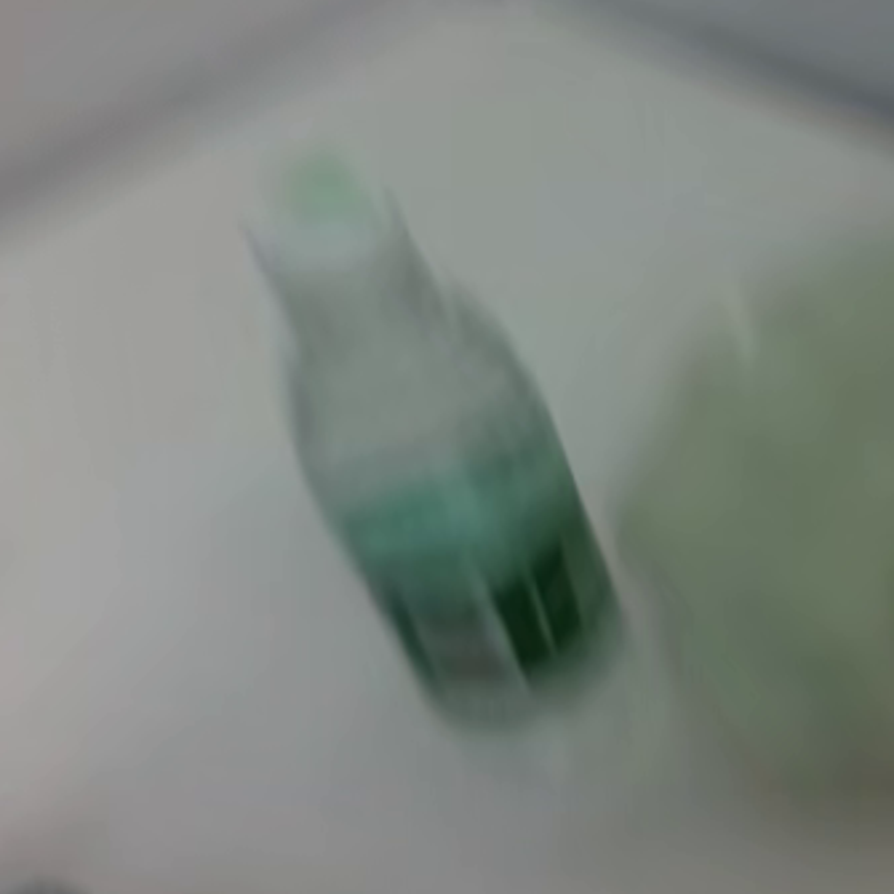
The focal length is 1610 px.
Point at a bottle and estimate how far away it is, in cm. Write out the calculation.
Pixel: (433, 460)
Opposite edges: (316, 496), (526, 373)
Span in the image = sqrt((526 - 316)^2 + (496 - 373)^2) = 243 px
Physical span: about 5.7 cm
Depth = focal length * physical span / span in the image = 1610 * 5.7 / 243 = 37.8 cm
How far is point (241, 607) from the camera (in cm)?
52.8
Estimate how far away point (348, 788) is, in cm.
45.5
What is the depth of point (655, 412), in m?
0.550
